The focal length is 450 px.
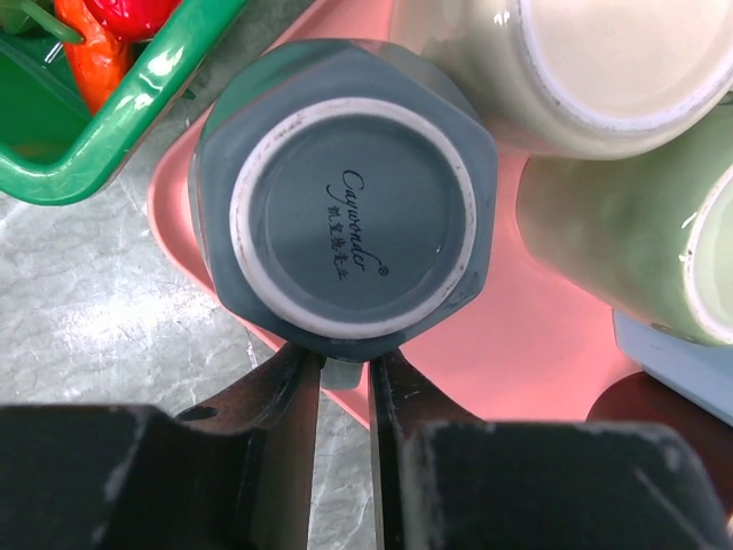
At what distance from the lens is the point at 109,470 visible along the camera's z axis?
1.23 inches

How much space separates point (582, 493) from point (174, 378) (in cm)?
21.5

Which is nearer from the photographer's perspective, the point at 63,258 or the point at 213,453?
the point at 213,453

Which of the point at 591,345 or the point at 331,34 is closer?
the point at 331,34

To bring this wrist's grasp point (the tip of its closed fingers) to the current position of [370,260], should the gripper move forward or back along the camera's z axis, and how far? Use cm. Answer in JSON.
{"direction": "back", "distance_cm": 5.6}

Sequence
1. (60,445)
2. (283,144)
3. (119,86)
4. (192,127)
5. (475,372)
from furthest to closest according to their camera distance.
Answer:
(475,372)
(192,127)
(119,86)
(283,144)
(60,445)

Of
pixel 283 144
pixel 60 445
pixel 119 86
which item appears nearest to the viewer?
pixel 60 445

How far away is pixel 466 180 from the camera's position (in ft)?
0.29

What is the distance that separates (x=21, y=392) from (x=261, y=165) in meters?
0.20

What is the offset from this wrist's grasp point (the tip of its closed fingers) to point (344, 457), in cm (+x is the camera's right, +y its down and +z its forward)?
(-0.6, 8.1, 9.6)

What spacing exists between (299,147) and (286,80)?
0.01 metres

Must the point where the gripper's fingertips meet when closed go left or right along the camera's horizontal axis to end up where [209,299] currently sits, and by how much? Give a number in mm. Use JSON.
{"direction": "left", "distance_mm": 65}

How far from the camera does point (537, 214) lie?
0.20 meters

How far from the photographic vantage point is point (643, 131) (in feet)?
0.39

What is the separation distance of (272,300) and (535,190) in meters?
0.15

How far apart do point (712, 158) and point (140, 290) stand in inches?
8.45

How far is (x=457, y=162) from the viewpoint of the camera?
0.285 ft

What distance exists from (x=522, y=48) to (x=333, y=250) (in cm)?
6.8

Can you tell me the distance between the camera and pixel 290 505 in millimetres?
75

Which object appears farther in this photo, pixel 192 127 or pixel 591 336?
pixel 591 336

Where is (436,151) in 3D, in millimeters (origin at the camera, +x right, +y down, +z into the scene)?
(14, -24, 86)

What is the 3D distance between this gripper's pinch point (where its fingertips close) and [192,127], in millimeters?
98

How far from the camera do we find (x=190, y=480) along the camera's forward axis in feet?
0.14

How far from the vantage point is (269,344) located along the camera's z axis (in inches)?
8.29

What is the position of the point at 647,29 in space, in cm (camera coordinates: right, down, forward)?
(7.1, -6.2, 11.1)

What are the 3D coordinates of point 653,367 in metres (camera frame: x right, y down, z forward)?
(0.146, 0.045, 0.224)

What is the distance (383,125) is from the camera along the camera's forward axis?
0.274 feet
